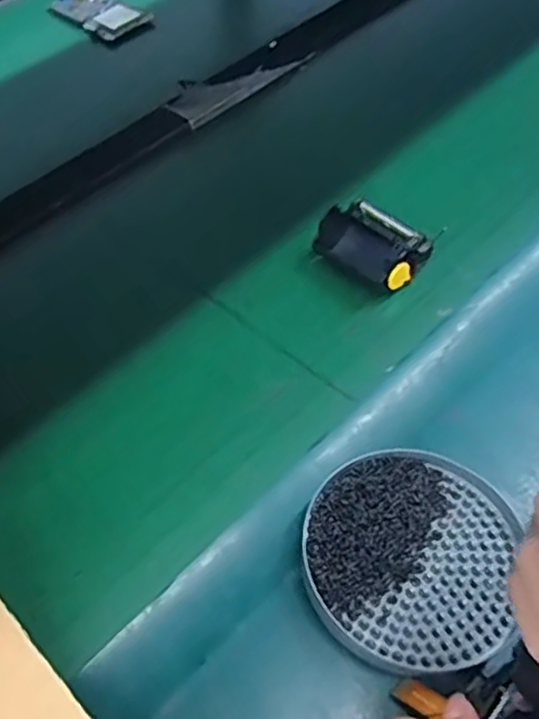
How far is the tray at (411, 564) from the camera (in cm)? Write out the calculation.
Edges: (411, 449), (411, 676)
Real size ≈ 11.9 cm
Size in the image = 676 − 449 = 227 px
Focal length ≈ 670 px
Depth = focal length × real size / size in the image = 670 × 11.9 / 227 = 35.1 cm
